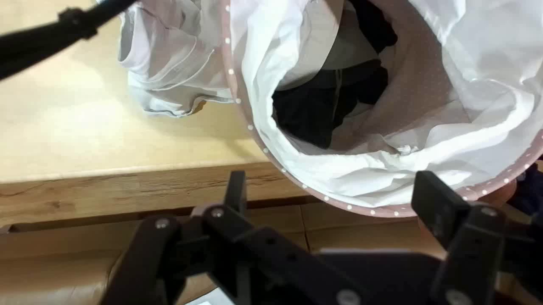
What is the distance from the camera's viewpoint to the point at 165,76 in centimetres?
45.1

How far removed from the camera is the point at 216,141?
0.76 metres

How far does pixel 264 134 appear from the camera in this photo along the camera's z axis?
0.880 feet

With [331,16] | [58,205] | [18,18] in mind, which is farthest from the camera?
[58,205]

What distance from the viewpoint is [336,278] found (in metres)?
0.07

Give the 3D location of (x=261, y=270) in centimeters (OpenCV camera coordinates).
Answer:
(-0.3, 3.4, 9.0)

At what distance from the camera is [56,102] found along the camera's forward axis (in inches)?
28.02

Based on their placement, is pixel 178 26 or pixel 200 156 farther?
pixel 200 156

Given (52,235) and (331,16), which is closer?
(331,16)

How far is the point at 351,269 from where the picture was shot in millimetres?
89

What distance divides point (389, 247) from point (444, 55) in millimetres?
560

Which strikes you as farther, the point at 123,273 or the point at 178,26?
the point at 178,26

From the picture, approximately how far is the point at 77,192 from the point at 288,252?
4.270ft

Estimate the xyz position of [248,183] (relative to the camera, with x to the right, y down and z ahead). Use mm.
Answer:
(-89, 110, 1119)

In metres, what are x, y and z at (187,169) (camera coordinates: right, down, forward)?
(-0.213, 0.040, 0.775)

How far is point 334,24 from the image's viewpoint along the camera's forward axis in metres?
0.59

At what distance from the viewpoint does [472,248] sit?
90mm

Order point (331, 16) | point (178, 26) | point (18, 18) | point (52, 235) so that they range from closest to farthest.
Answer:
point (178, 26) < point (331, 16) < point (18, 18) < point (52, 235)

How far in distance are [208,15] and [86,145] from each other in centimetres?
43.3

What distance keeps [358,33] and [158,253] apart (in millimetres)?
615

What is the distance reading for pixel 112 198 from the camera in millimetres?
1153

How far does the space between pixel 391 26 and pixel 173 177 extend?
0.84 meters

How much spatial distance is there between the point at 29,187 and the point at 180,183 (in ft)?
1.88
